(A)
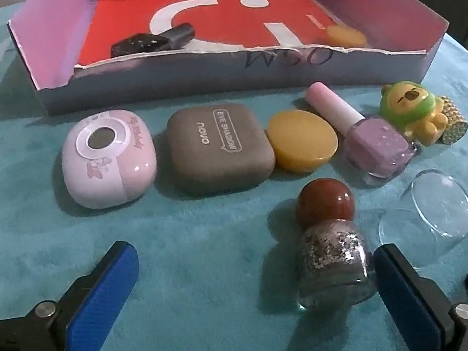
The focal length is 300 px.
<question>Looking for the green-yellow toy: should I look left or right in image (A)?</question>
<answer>Right.</answer>
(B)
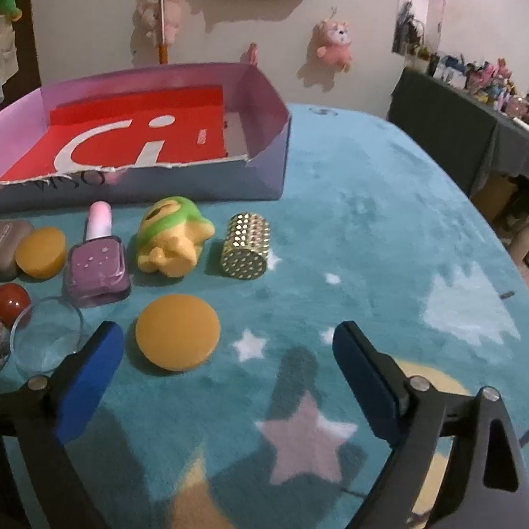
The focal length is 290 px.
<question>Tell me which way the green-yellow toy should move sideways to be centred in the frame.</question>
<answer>Right.</answer>
